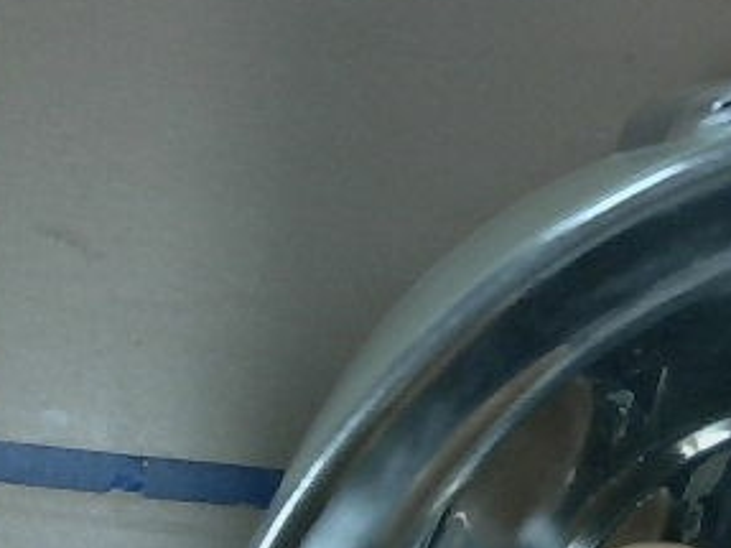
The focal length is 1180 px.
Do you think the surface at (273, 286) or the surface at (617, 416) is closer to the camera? the surface at (617, 416)
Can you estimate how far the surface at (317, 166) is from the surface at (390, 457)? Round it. ~13 cm
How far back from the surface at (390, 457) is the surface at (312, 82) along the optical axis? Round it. ~12 cm
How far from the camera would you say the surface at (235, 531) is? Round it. ~29 cm
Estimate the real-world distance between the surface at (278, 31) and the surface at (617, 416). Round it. ~12 cm
